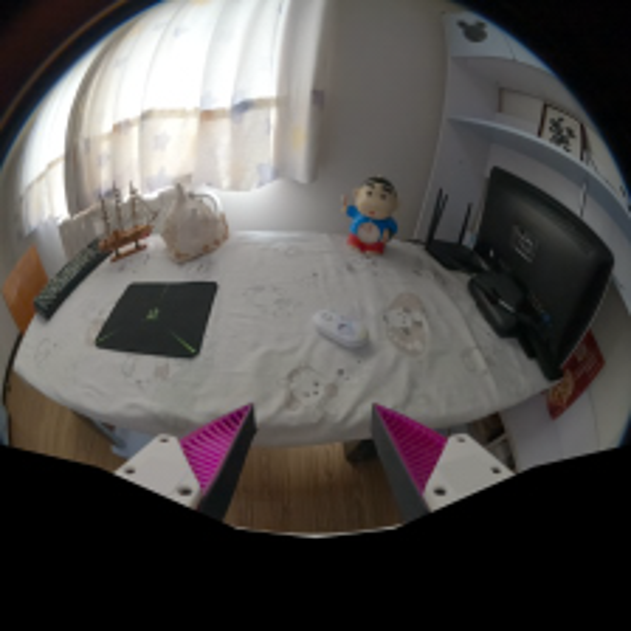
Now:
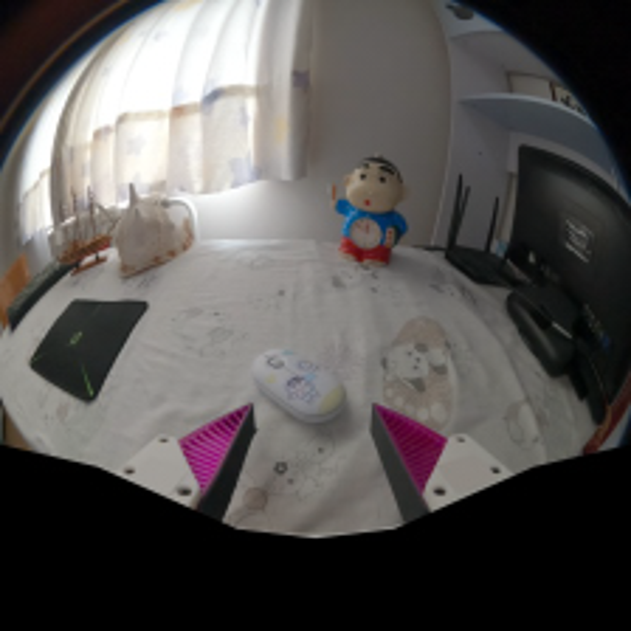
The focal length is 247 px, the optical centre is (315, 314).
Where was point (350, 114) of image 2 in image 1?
[377, 117]
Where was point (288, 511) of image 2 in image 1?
hidden
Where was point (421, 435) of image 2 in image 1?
on the gripper
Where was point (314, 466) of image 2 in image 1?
hidden
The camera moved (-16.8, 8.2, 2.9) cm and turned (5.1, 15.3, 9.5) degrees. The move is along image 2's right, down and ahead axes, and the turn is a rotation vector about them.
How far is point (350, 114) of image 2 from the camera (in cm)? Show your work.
Match in image 1: (377, 117)
Lens distortion: too large to triangulate
Depth ≈ 55.1 cm
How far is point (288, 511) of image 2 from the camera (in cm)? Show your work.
Match in image 1: hidden, so can't triangulate
Depth ≈ 14.6 cm
